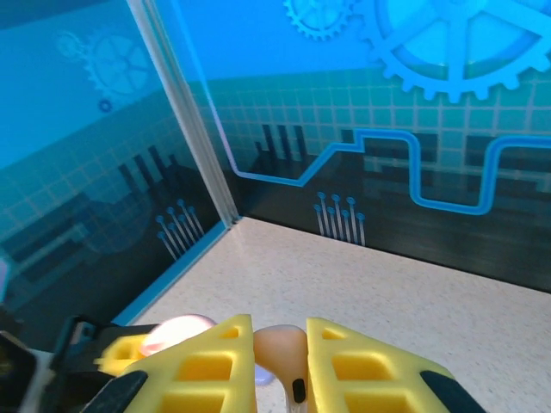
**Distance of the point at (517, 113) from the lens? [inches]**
The point at (517, 113) sits about 18.0 inches away.

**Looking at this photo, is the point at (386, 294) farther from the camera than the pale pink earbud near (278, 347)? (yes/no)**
yes

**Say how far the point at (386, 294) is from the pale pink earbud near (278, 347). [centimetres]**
The distance is about 63.4 centimetres.

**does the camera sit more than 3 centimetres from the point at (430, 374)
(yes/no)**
yes

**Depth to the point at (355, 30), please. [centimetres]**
51.9 centimetres.

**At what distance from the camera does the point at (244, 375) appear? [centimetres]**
The point at (244, 375) sits about 6.3 centimetres away.

